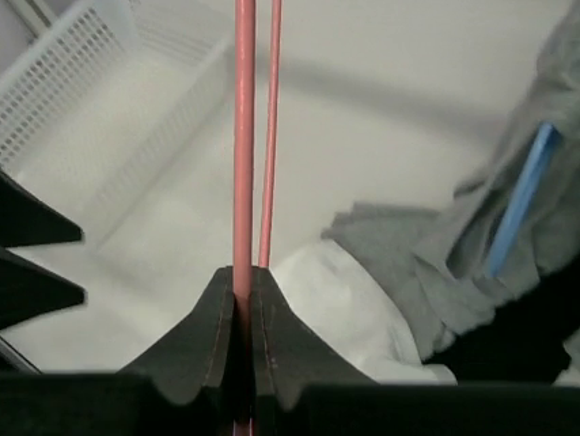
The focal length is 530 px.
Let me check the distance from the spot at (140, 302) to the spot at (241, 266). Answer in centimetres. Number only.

48.6

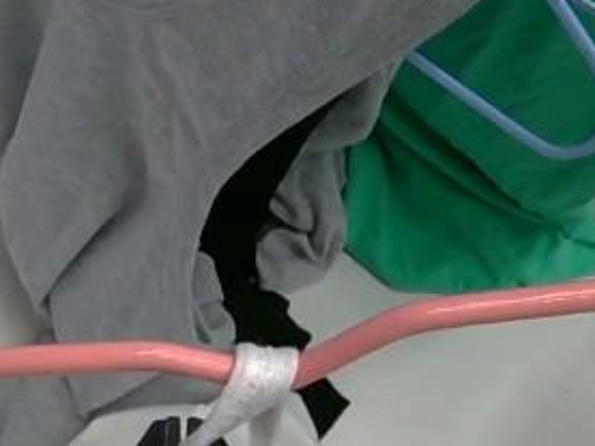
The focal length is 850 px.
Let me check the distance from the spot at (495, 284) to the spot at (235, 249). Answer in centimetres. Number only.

18.9

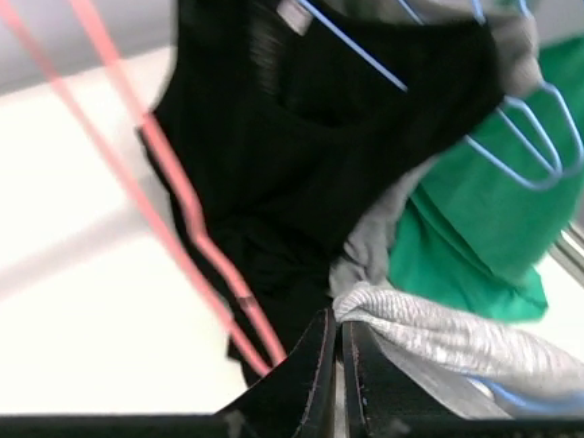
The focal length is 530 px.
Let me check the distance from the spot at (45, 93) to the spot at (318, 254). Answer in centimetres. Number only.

40.3

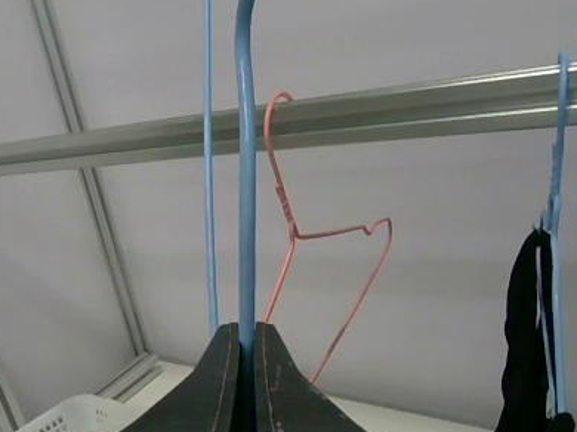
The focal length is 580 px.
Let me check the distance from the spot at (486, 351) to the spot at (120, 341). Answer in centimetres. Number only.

70.4

